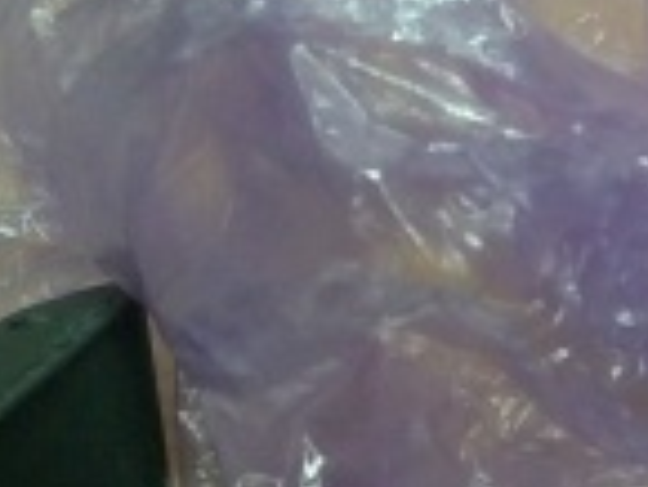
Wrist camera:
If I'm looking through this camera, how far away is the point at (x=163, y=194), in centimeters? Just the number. 9.8
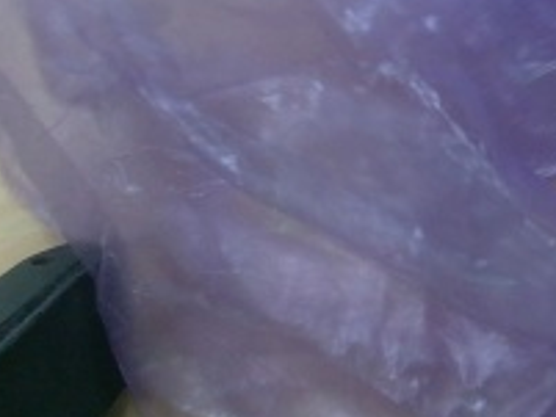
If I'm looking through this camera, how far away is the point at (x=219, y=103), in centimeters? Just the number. 10.5
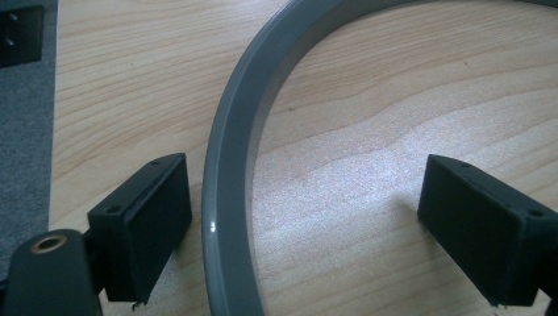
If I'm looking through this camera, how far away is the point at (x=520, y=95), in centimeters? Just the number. 12.7
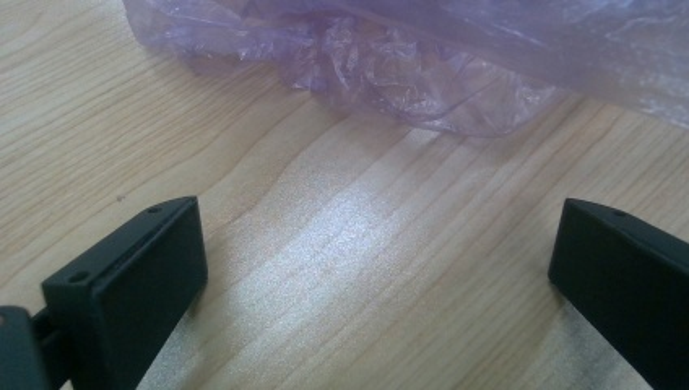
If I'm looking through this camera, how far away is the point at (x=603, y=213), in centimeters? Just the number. 7.4
